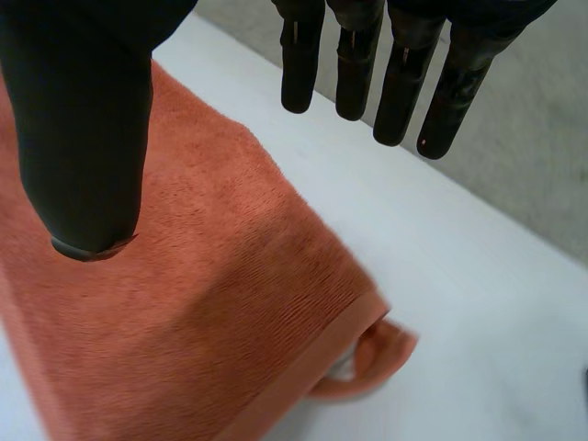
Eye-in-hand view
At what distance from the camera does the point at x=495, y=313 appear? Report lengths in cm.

36 centimetres.

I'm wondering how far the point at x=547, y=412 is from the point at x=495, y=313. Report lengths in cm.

Estimated: 10 centimetres.

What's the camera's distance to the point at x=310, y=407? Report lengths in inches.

About 8 inches from the camera.

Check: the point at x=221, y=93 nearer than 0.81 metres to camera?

Yep

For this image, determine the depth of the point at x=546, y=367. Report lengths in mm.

Maybe 330 millimetres.

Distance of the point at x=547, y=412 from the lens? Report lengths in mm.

284 millimetres.

